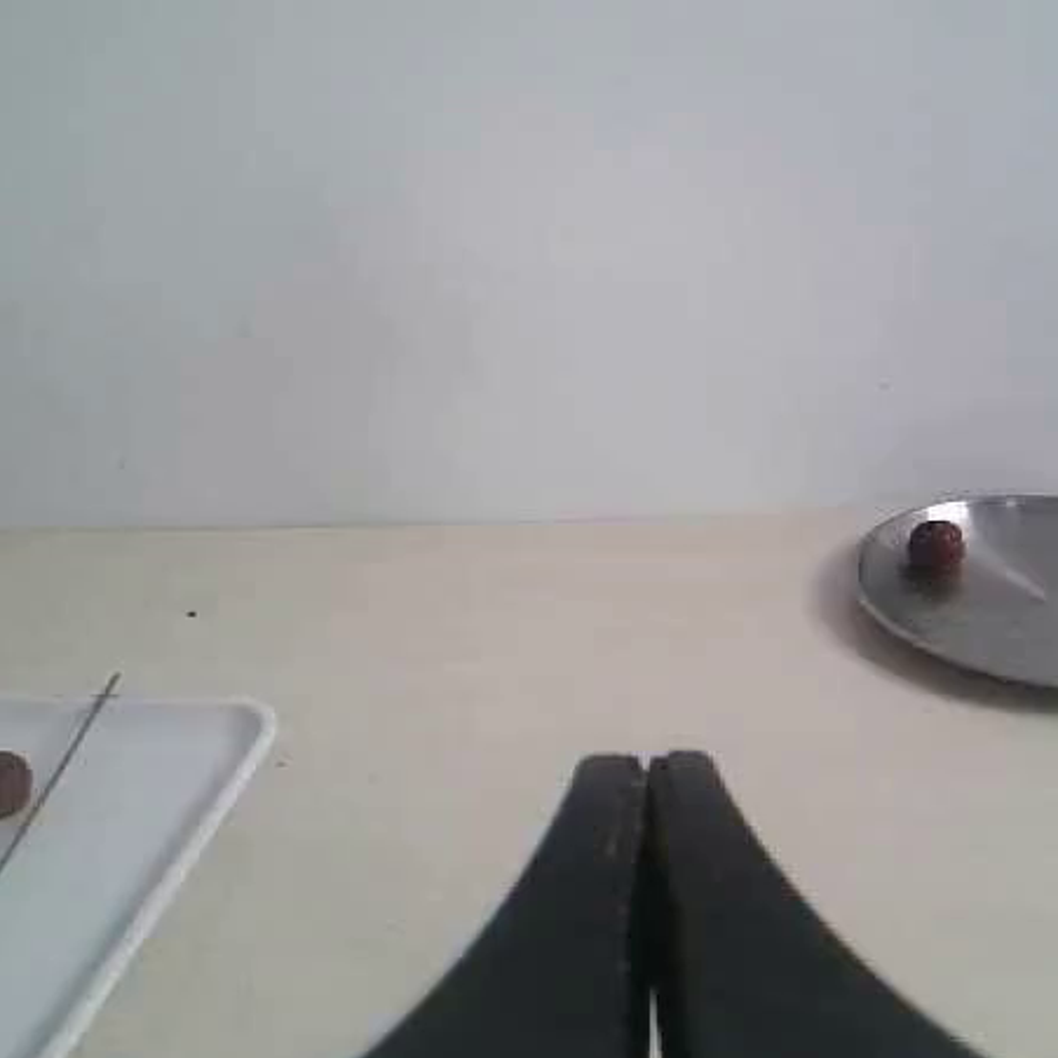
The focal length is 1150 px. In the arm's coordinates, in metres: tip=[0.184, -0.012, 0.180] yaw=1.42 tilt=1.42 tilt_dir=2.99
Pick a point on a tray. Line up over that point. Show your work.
Tray: pixel (165, 777)
Spot straight below the gripper: below the image
Offset right in the image: about -0.195 m
Offset up in the image: about 0.285 m
Image right, in the arm's axes = (cos(yaw), sin(yaw)) = (cos(1.42), sin(1.42)) = (0.150, 0.989)
Image up, in the arm's axes = (-sin(yaw), cos(yaw)) = (-0.989, 0.150)
Move = offset right * image right + offset up * image up = -0.195 * (0.150, 0.989) + 0.285 * (-0.989, 0.150) = (-0.311, -0.150) m
Goal = tip + move = (0.184, -0.012) + (-0.311, -0.150) = (-0.127, -0.162) m
Distance to move = sqrt((-0.311)^2 + (-0.150)^2) = 0.345 m
Already lined up (within 0.02 m)? 0.345 >= 0.02, so no
